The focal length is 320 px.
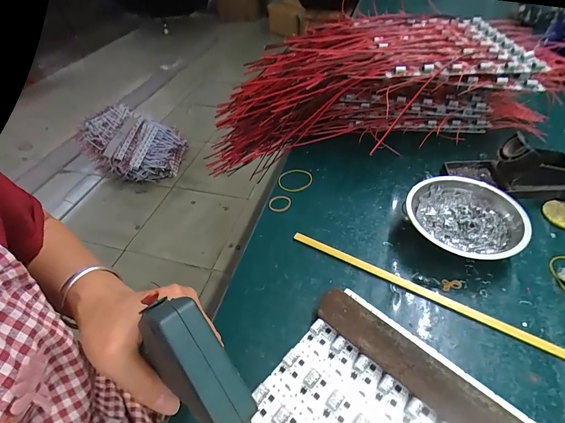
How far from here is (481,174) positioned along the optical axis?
0.454m

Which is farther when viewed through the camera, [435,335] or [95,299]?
[435,335]

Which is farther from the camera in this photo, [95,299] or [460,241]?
[460,241]

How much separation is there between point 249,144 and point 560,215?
1.563 ft

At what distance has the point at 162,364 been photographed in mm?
206

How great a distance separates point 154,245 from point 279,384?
1.317 meters

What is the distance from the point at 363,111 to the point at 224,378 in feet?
1.542

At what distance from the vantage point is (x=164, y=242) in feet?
4.823

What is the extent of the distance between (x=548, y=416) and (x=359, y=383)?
152 mm

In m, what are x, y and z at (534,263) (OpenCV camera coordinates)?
(0.286, 0.059, 0.362)

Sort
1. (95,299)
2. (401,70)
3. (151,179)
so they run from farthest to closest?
(151,179)
(401,70)
(95,299)

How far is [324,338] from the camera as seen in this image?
31.2 centimetres

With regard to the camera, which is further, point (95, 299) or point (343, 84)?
point (343, 84)

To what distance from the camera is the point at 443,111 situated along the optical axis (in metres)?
0.507

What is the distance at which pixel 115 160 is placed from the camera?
159.3cm

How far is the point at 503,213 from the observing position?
38.3 centimetres

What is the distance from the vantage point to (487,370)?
0.938 ft

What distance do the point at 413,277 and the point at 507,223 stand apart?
134mm

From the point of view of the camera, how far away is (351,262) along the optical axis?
0.372 meters

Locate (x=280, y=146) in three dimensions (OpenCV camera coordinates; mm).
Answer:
(-3, -107, 526)

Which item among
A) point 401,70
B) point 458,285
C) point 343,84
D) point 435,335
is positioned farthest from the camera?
point 343,84

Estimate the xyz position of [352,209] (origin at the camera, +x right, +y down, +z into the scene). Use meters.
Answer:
(0.096, -0.003, 0.433)

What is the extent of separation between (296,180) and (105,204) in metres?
1.413
